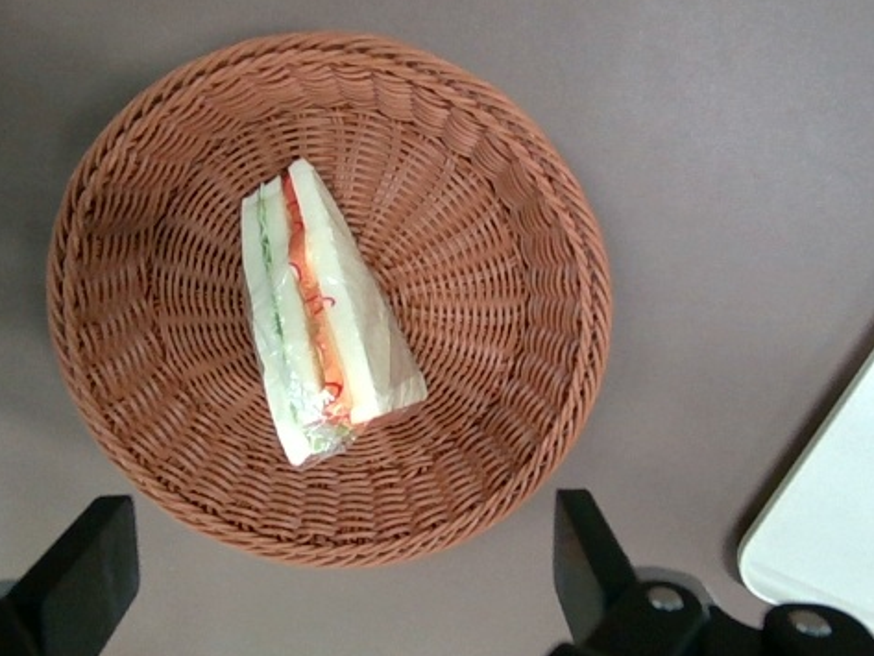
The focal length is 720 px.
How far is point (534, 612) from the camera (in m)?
0.483
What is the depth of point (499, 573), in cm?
47.4
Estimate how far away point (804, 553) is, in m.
0.466
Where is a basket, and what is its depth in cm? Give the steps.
Position in the image: (564, 220)
Endpoints: (48, 299), (610, 299)
Size in pixels = 610 − 48 = 562 px
Physical size ≈ 28.6 cm
Distance = focal length × physical size / size in pixels = 720 × 28.6 / 562 = 36.6 cm
